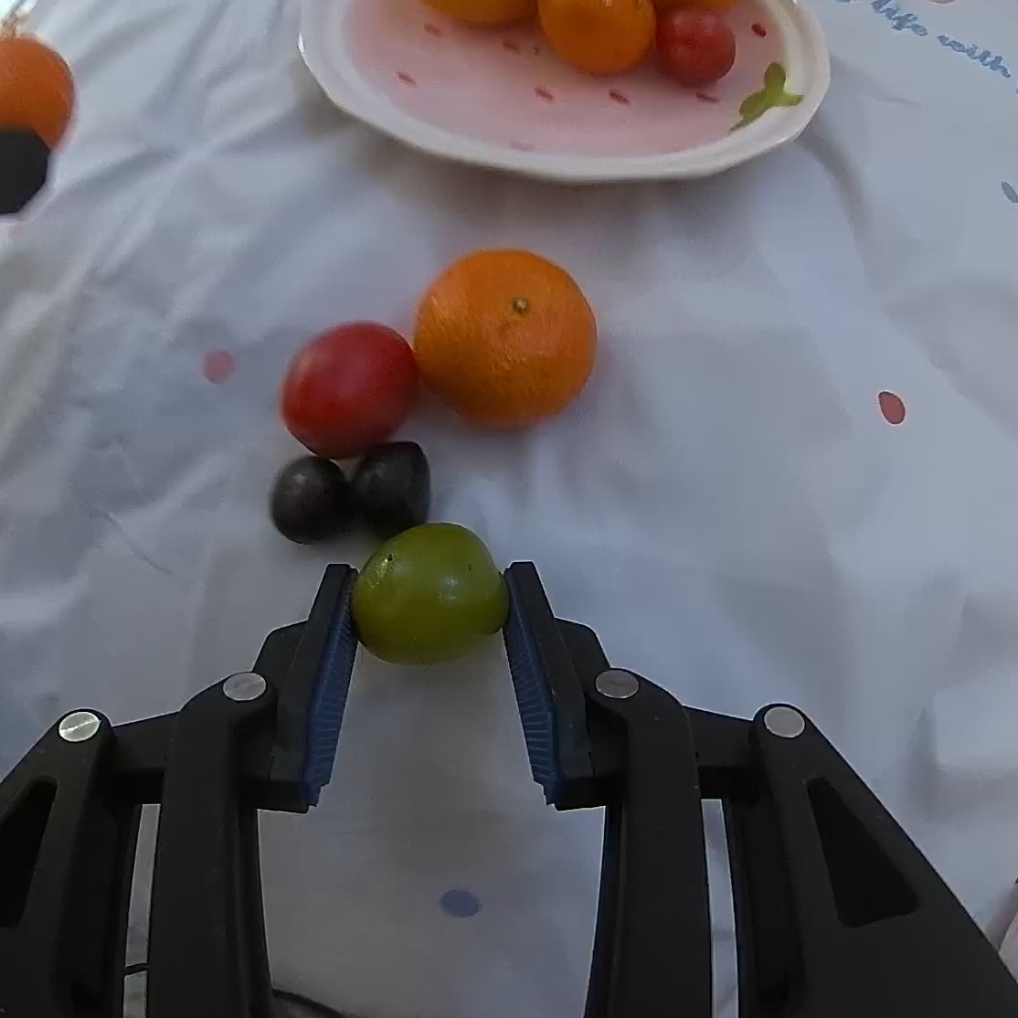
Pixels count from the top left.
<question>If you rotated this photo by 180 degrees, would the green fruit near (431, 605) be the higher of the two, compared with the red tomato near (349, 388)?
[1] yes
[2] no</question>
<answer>1</answer>
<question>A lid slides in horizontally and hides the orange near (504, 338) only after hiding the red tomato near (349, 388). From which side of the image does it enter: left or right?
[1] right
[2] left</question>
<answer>2</answer>
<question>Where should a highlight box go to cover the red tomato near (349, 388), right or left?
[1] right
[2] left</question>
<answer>2</answer>
